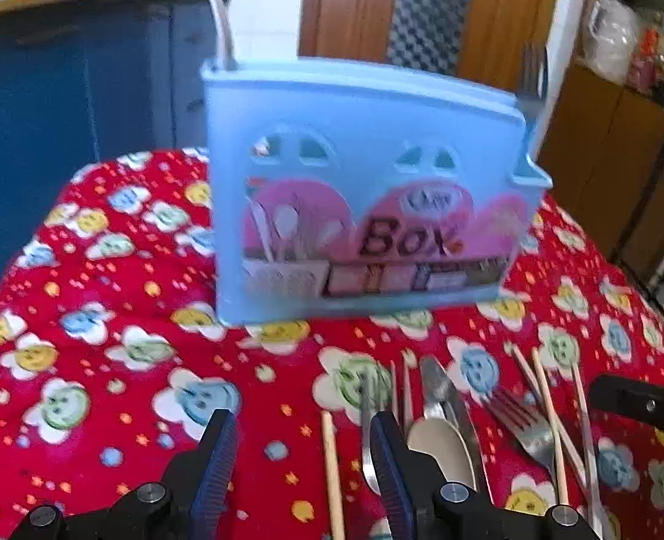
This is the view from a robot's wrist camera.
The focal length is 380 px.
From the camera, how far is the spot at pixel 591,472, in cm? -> Approx. 15 cm.
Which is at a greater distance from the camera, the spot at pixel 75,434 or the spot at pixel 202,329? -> The spot at pixel 202,329.
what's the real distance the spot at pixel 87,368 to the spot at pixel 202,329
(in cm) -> Approx. 7 cm.
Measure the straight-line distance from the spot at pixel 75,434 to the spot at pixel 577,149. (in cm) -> Approx. 129 cm.
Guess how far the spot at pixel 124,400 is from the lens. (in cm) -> Approx. 15 cm.
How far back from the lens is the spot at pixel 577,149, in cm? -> Approx. 96 cm.
